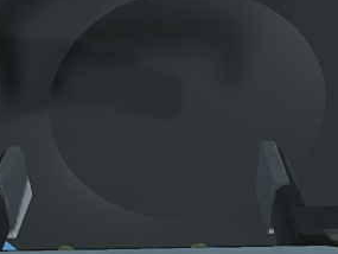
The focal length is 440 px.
Pixel (96,4) and the plate at (189,53) are 4 centimeters apart.
Depth-wise, pixel (125,209) exceeds the plate at (189,53) by 5 centimeters.
The z-distance from the camera to pixel (155,209) is 22 centimeters.
Pixel (155,209) and pixel (240,32) sit about 10 centimeters from each other.
Of pixel (96,4) and pixel (182,153), the camera is farther from pixel (182,153).
A straight line from pixel (182,153) to pixel (125,209) would be 4 centimeters long.
From where the picture was taken, pixel (240,32) is about 17 centimeters away.
